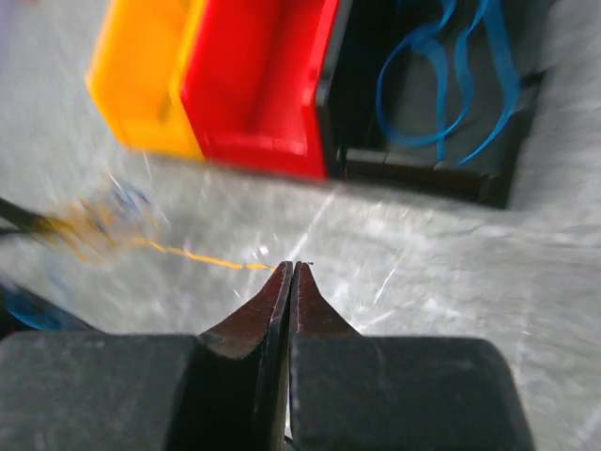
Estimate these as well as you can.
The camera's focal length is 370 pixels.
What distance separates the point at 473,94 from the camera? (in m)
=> about 0.261 m
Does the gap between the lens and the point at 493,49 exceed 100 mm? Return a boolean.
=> true
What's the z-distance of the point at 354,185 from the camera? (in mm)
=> about 293 mm
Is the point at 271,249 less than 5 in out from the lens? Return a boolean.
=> false
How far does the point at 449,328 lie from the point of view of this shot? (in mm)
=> about 247 mm
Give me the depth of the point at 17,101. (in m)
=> about 0.548 m
